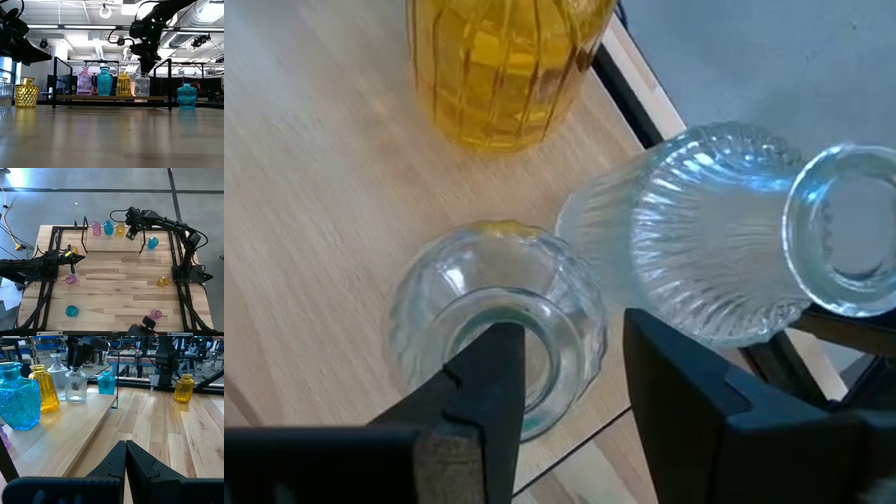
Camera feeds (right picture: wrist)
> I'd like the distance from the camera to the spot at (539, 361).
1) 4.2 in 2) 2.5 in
1
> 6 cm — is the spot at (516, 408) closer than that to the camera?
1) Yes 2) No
2
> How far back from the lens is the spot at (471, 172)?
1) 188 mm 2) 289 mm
1
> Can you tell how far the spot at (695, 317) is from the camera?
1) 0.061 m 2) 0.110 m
2
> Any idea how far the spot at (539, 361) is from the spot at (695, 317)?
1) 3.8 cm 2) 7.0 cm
1
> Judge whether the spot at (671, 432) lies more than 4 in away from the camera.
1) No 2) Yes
1
